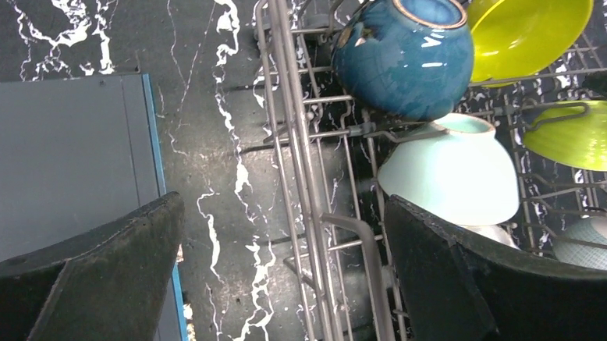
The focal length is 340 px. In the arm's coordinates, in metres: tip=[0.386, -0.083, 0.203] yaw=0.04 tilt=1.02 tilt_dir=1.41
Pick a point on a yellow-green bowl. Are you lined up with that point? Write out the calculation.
Yellow-green bowl: at (580, 142)
Where the gripper would land if lowered straight down: (227, 198)
Error right in the picture: about 0.308 m
Error up in the picture: about 0.052 m
Picture right, in the arm's axes = (cos(yaw), sin(yaw)) = (cos(0.04), sin(0.04)) = (0.999, 0.040)
Picture up, in the arm's axes = (-sin(yaw), cos(yaw)) = (-0.040, 0.999)
Move = error right * picture right + error up * picture up = 0.308 * (0.999, 0.040) + 0.052 * (-0.040, 0.999) = (0.306, 0.064) m
Goal = tip + move = (0.386, -0.083) + (0.306, 0.064) = (0.692, -0.019) m
Length of the move = sqrt(0.306^2 + 0.064^2) = 0.313 m
Lined up (within 0.02 m)? 0.313 >= 0.02, so no
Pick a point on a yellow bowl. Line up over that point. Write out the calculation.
Yellow bowl: at (530, 11)
Where the gripper would land if lowered straight down: (227, 198)
Error right in the picture: about 0.270 m
Error up in the picture: about 0.179 m
Picture right, in the arm's axes = (cos(yaw), sin(yaw)) = (cos(0.04), sin(0.04)) = (0.999, 0.040)
Picture up, in the arm's axes = (-sin(yaw), cos(yaw)) = (-0.040, 0.999)
Move = error right * picture right + error up * picture up = 0.270 * (0.999, 0.040) + 0.179 * (-0.040, 0.999) = (0.263, 0.190) m
Goal = tip + move = (0.386, -0.083) + (0.263, 0.190) = (0.649, 0.107) m
Length of the move = sqrt(0.263^2 + 0.190^2) = 0.324 m
Lined up to begin with (within 0.02 m)? 0.324 >= 0.02, so no
